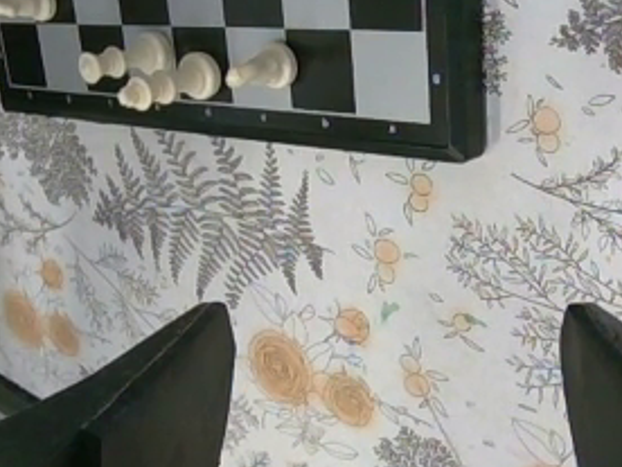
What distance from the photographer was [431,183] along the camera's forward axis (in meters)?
0.344

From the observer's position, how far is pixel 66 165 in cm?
49.3

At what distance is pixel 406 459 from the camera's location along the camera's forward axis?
0.400m

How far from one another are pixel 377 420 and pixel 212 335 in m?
0.280

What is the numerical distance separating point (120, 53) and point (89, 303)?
0.194 metres

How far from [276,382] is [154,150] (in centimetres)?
12.9

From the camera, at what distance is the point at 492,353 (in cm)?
35.1

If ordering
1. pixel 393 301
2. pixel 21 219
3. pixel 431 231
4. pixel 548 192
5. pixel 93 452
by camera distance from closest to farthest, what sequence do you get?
pixel 93 452
pixel 548 192
pixel 431 231
pixel 393 301
pixel 21 219

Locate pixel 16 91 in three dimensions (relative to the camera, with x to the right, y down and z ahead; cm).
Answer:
(-15.1, -7.3, 47.0)

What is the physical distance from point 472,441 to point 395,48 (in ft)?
0.556

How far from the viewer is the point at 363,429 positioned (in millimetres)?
412

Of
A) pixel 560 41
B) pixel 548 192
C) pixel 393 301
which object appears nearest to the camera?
pixel 560 41

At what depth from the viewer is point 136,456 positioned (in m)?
0.101

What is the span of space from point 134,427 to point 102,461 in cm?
1.0

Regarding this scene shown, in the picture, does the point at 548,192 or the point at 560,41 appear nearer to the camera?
the point at 560,41

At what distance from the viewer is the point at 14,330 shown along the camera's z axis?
585 mm

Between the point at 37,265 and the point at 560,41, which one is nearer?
the point at 560,41

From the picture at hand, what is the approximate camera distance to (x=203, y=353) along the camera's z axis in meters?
0.132

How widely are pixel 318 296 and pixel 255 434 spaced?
0.333 feet

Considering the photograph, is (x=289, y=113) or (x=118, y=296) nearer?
(x=289, y=113)

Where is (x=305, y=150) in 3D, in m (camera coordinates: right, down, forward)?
(-0.002, -0.036, 0.380)

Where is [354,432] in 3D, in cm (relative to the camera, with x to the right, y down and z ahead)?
(2.1, 9.3, 41.6)

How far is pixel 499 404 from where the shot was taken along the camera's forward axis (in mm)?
357
